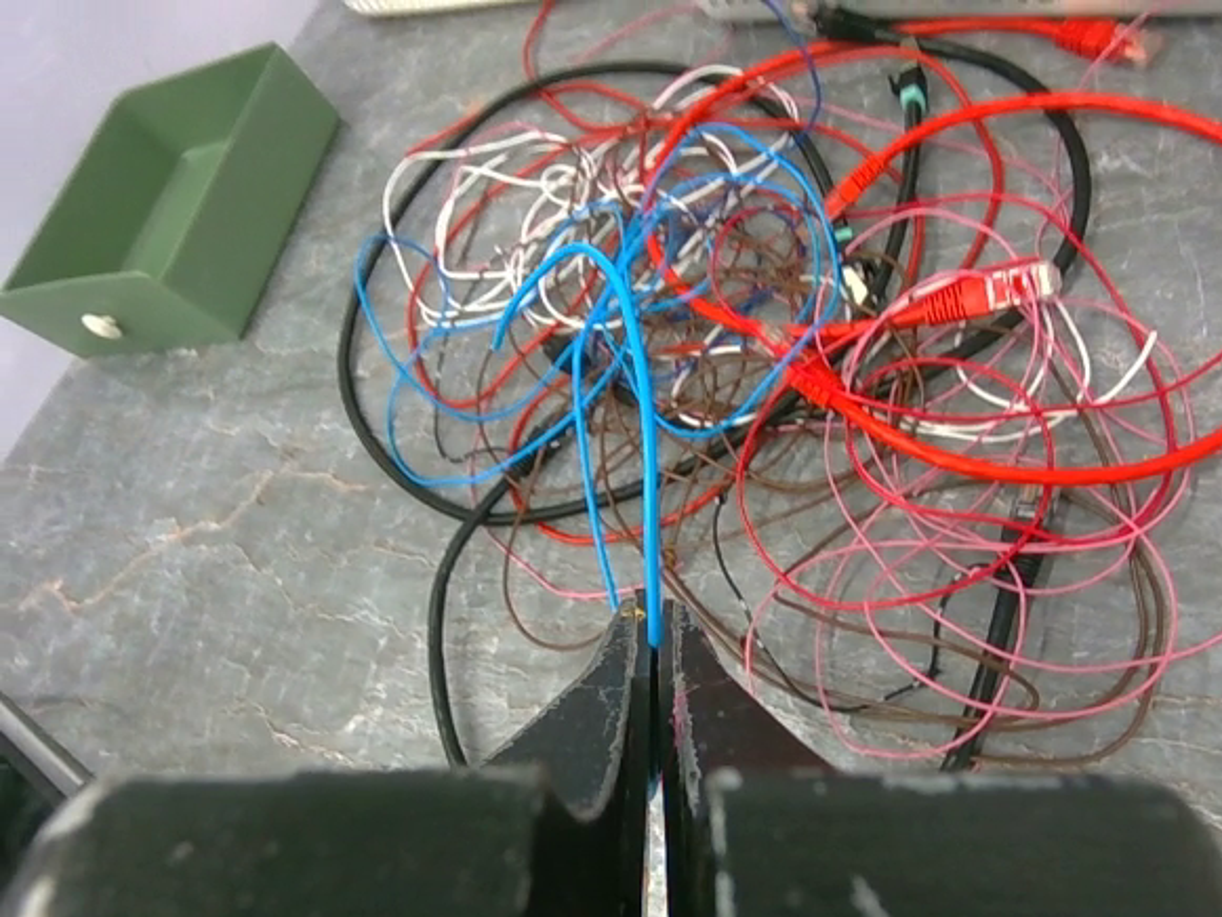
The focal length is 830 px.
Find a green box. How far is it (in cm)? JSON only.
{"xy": [249, 152], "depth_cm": 50.7}
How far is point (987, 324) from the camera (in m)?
0.292
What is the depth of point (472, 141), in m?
0.496
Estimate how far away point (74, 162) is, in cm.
63.0
